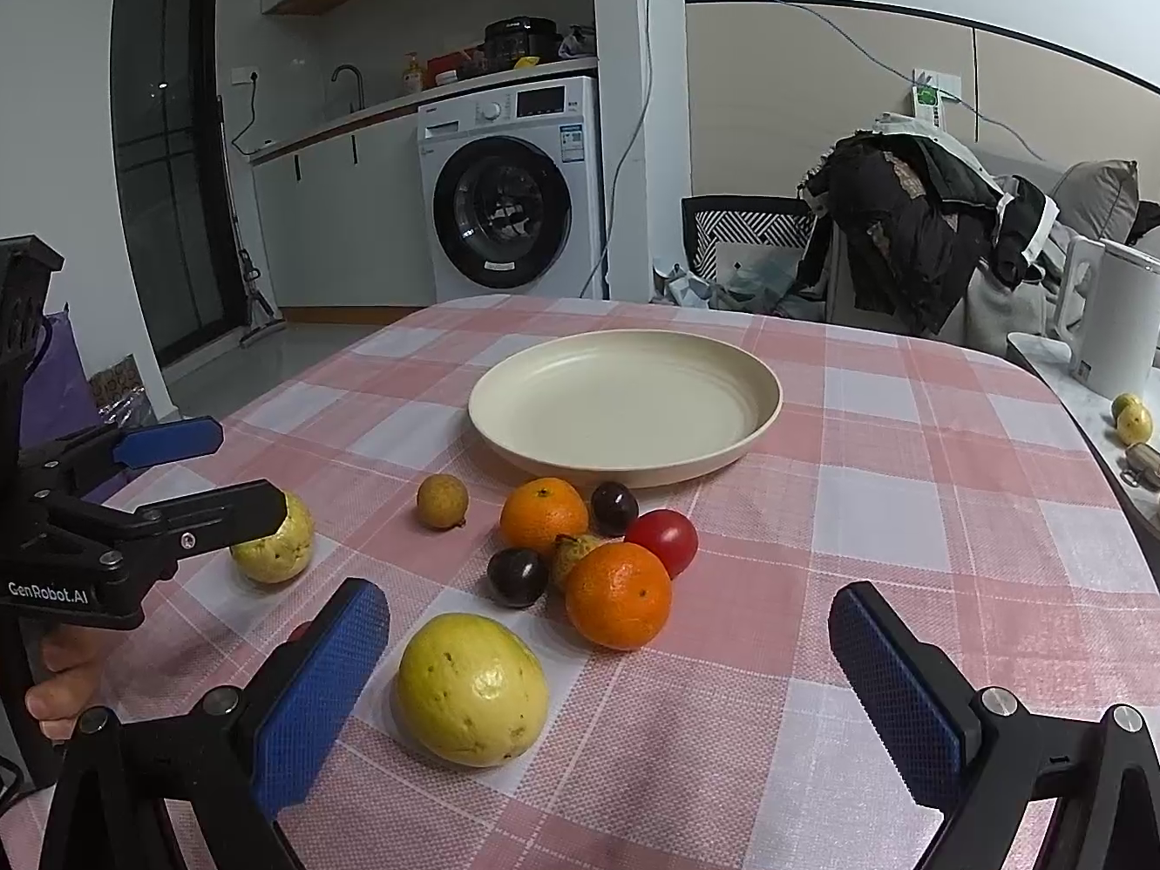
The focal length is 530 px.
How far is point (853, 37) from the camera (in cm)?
133.4
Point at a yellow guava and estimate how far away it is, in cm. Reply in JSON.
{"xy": [470, 689], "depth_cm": 14.5}
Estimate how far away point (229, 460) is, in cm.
34.7
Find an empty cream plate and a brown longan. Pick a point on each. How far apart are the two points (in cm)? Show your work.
Empty cream plate: at (622, 403), depth ≈ 38.4 cm
Brown longan: at (440, 500), depth ≈ 26.7 cm
Offset in the image plane ≈ 11.3 cm
Depth offset = 38.4 − 26.7 = 11.7 cm
Total distance = √(offset in the image plane² + depth offset²) = √(11.3² + 11.7²) = 16.3 cm
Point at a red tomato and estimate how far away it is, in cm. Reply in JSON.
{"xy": [665, 540], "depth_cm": 22.7}
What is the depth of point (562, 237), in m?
1.601
